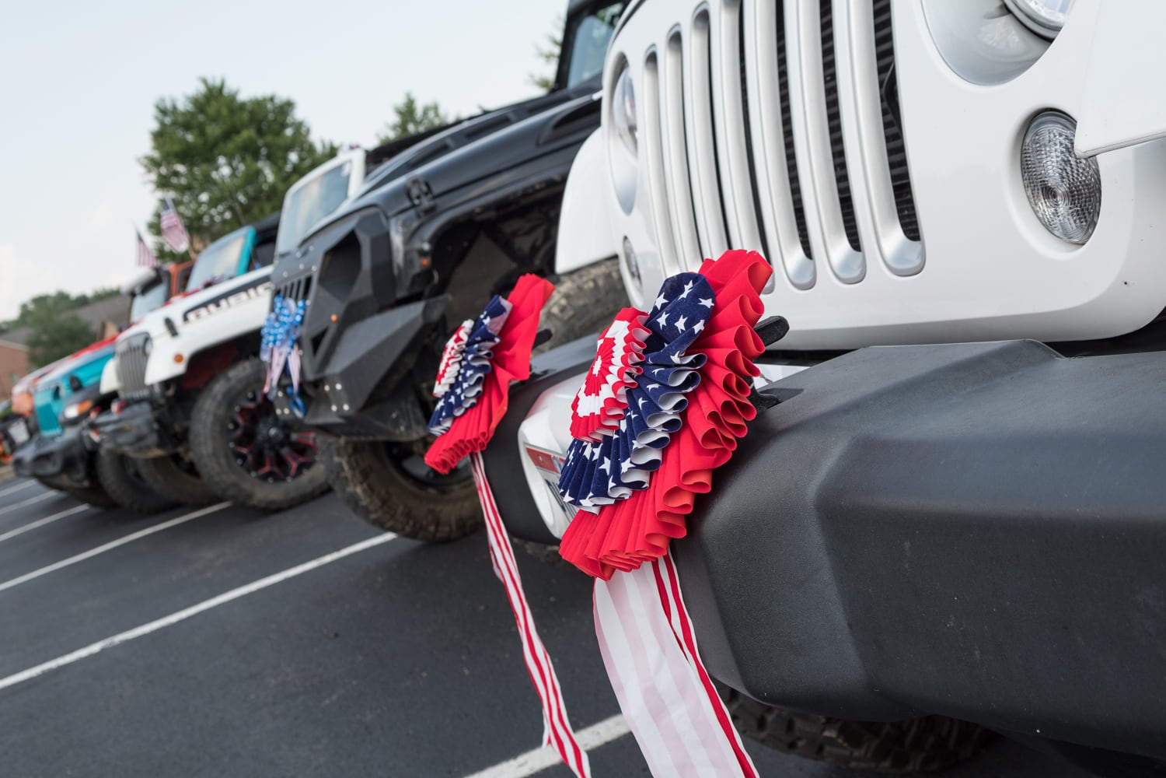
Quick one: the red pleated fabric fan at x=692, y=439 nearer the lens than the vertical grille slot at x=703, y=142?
Yep.
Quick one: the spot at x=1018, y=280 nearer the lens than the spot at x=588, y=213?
Yep.
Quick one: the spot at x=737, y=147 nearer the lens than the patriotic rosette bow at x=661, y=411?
Nope.
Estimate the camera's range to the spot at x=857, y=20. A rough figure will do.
1157 mm.
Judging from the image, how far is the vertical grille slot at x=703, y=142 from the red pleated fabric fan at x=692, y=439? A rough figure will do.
385 mm.
